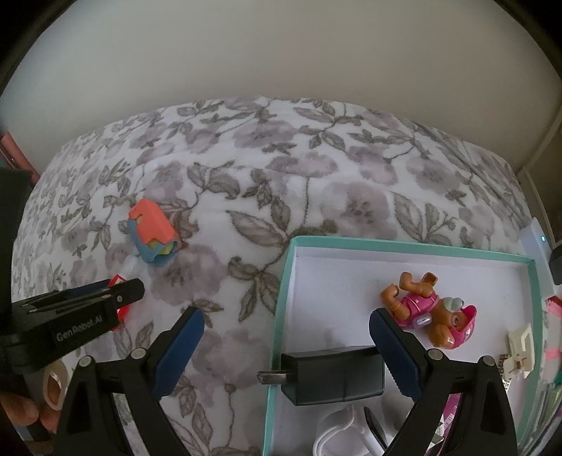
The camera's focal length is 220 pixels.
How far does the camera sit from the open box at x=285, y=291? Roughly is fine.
I'd estimate 13 cm.

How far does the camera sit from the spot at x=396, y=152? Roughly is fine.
I'd estimate 22 cm.

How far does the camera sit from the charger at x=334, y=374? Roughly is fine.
I'd estimate 9 cm.

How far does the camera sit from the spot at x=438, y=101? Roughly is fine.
I'd estimate 23 cm.

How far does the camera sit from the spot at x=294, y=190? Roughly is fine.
I'd estimate 19 cm.

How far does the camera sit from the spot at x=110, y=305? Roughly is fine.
I'd estimate 9 cm.

